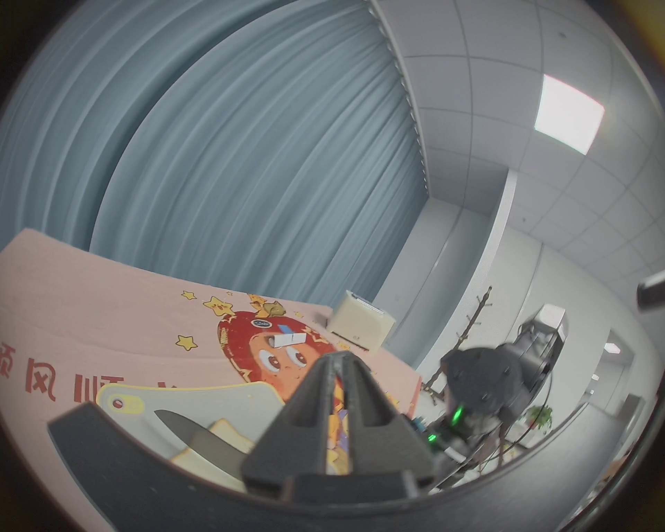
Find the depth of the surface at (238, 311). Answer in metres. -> 0.44
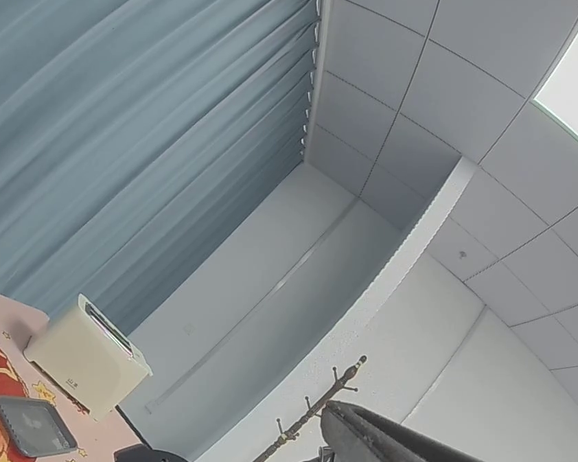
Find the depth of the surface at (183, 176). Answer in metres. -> 2.01
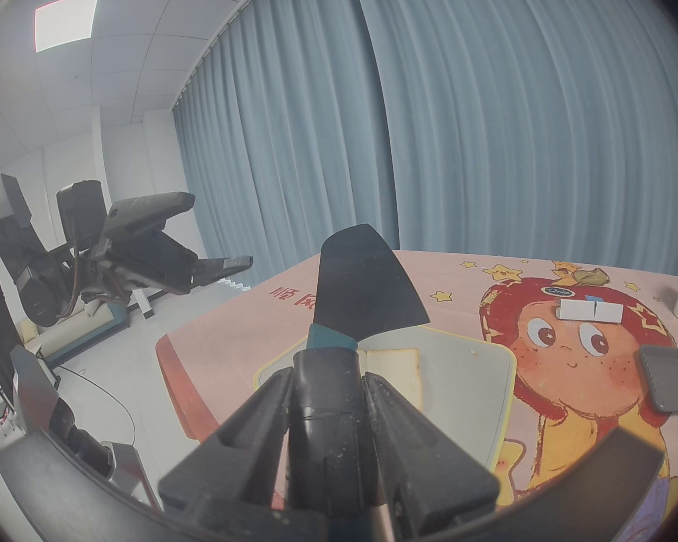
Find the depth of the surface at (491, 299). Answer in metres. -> 0.30
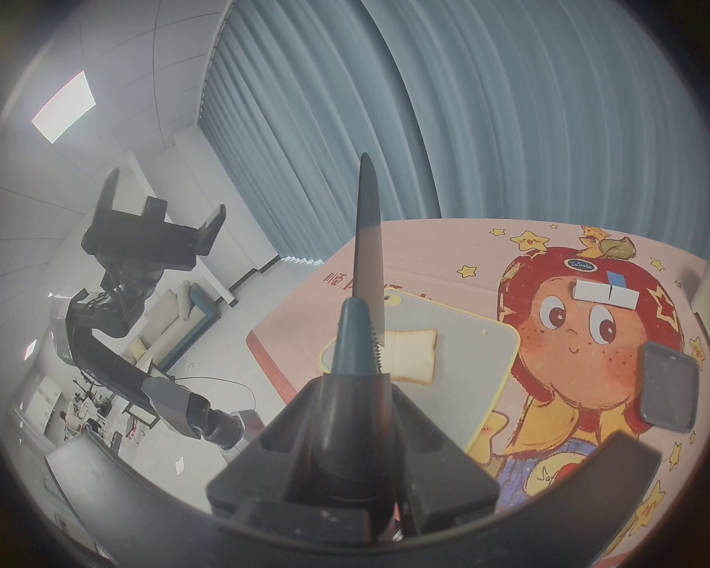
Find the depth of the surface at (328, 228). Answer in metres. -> 1.94
